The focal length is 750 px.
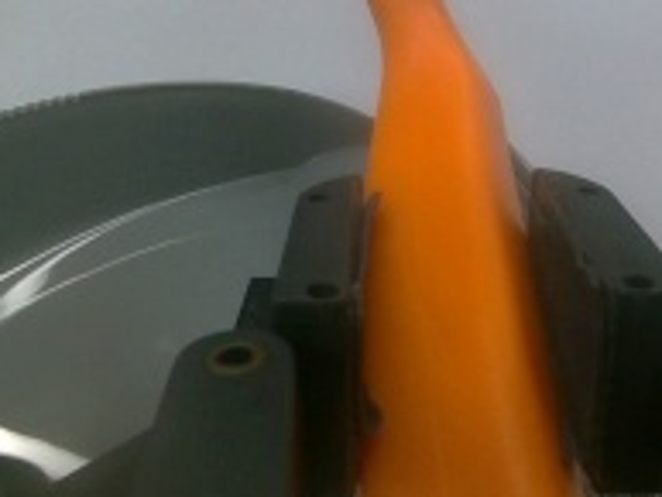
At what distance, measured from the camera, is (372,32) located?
280mm

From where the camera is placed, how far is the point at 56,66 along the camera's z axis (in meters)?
0.32

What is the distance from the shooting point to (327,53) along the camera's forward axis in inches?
10.82

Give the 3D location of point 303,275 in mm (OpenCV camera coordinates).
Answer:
(-3, 3, 81)

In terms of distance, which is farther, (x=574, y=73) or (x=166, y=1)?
(x=166, y=1)

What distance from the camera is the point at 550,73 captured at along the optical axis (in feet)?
0.77

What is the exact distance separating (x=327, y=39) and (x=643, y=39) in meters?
0.12

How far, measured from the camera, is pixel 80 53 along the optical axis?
31.9 cm

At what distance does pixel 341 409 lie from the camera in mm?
78

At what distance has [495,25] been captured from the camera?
0.27 meters

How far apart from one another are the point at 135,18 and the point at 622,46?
8.29 inches

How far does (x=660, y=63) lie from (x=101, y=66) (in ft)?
0.70

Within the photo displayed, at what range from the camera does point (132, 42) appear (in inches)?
12.45

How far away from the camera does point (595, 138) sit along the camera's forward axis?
207mm

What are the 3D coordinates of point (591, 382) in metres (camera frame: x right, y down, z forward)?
(0.027, 0.014, 0.076)

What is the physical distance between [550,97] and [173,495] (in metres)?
0.20

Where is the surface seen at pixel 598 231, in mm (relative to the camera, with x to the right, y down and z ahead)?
(31, -2, 85)

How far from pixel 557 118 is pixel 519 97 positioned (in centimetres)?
1.7

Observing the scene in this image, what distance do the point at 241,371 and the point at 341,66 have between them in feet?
0.69
